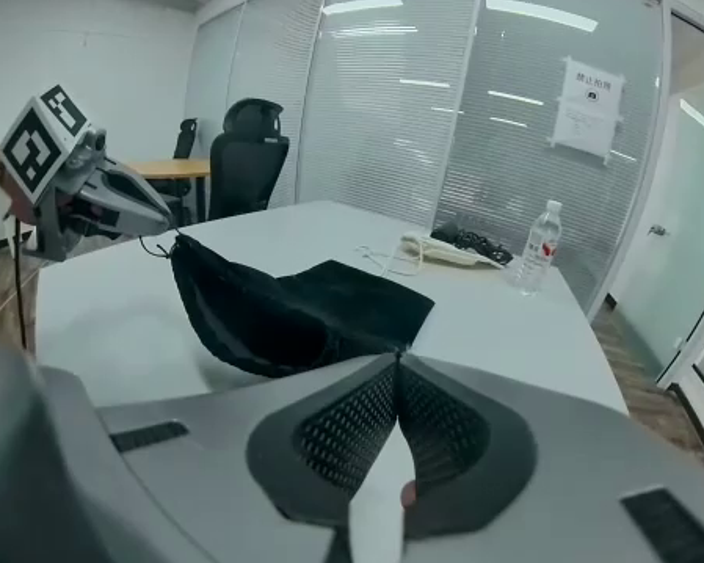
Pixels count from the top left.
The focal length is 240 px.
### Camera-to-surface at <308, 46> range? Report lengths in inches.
Estimated at 48.0 inches.

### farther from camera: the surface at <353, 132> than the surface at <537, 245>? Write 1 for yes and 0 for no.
1

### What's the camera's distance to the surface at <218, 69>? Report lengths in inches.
About 69.7 inches.

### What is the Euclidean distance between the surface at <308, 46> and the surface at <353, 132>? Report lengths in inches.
About 31.7 inches, straight-line.

